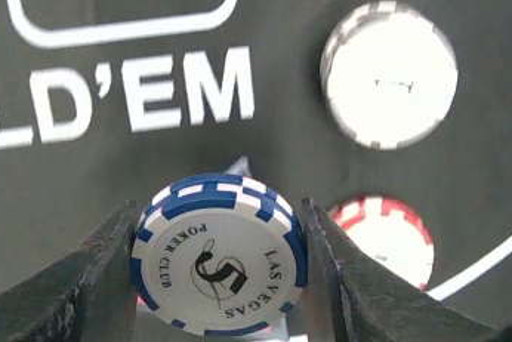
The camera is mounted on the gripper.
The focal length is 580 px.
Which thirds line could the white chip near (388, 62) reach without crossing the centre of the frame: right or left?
Right.
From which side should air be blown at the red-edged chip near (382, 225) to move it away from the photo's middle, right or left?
Left.
